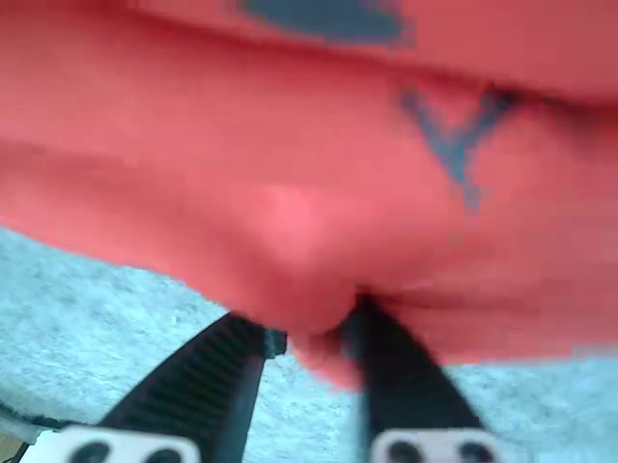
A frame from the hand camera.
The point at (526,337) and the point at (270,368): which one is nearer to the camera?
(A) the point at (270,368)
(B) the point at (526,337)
(B)

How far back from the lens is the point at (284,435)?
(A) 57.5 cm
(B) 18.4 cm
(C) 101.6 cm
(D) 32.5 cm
(B)

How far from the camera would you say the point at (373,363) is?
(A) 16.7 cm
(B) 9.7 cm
(B)

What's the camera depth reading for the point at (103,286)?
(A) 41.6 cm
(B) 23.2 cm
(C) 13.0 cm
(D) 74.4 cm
(C)

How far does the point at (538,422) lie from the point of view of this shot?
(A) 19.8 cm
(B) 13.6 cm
(B)

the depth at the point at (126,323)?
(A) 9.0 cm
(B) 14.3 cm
(B)

